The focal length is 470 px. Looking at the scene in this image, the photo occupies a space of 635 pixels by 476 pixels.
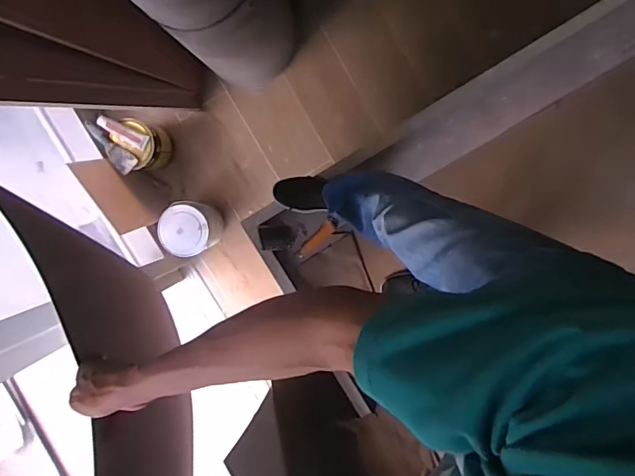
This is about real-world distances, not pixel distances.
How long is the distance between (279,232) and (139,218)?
2.087ft

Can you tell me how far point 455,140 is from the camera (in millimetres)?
1248

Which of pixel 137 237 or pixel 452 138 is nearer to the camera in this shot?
pixel 452 138

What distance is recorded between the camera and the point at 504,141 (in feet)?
4.086

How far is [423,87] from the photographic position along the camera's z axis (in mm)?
1810

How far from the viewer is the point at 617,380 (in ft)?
0.524

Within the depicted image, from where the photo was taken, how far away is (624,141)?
1266 millimetres

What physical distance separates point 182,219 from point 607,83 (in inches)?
51.86

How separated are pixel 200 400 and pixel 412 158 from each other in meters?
1.304

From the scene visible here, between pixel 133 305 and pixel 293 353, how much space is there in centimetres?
71.8

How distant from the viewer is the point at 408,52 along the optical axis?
5.763 ft

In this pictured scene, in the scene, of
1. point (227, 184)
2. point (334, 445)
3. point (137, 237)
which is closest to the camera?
point (334, 445)

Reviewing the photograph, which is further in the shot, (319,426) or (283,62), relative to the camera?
(283,62)

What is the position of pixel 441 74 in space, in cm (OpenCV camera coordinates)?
(47.5, -62.7, 180.3)

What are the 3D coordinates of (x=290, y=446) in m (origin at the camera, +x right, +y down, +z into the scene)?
(-0.069, 0.535, 1.211)

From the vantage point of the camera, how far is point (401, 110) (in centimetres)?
181.8

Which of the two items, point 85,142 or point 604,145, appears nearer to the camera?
point 604,145

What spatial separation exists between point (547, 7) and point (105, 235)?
1800 mm

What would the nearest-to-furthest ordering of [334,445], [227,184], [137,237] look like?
[334,445] < [137,237] < [227,184]

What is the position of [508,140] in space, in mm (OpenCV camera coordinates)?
(505, -258, 1245)

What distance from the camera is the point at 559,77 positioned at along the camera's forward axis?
123.2cm

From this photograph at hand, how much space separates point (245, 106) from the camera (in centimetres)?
171.4

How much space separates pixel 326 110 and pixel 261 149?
0.284m
